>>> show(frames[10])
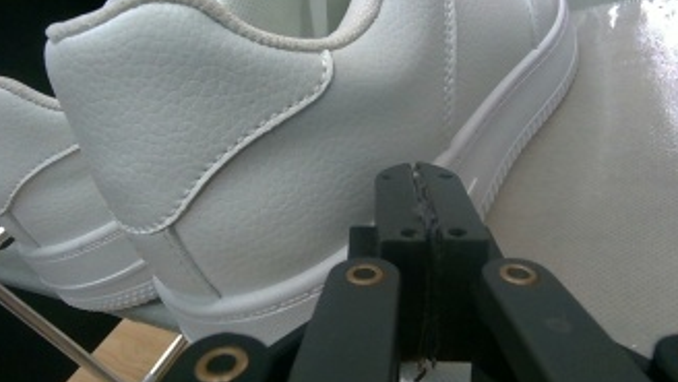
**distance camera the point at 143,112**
Approximately 0.091 meters

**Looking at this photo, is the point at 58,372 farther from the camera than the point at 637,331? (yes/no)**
Yes

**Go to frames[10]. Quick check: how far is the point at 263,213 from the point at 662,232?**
Approximately 0.114 meters

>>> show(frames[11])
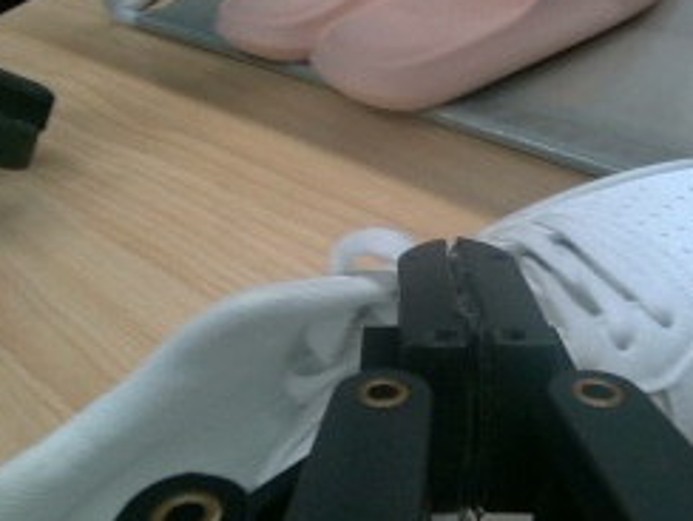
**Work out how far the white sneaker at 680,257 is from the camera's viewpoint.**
Approximately 0.157 meters

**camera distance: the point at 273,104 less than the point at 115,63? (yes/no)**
Yes

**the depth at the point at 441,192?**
Approximately 0.286 meters

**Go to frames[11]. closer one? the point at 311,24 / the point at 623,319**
The point at 623,319

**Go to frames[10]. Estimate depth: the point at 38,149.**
Approximately 0.158 meters

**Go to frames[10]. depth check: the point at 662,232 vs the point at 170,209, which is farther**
The point at 662,232

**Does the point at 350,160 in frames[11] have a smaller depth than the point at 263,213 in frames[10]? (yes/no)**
No

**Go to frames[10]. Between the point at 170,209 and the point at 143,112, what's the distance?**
Approximately 0.022 meters

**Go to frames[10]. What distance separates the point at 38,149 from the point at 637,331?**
Approximately 0.183 meters

